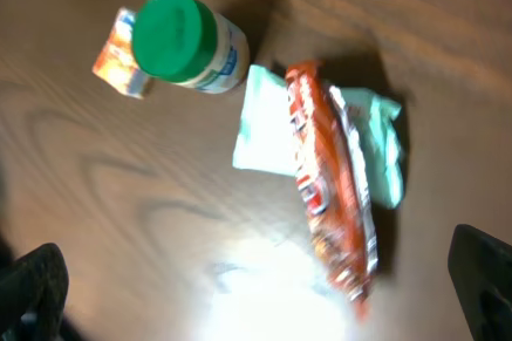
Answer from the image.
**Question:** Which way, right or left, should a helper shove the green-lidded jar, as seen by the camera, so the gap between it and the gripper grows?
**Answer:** Left

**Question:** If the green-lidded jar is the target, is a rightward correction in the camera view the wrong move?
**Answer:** Yes

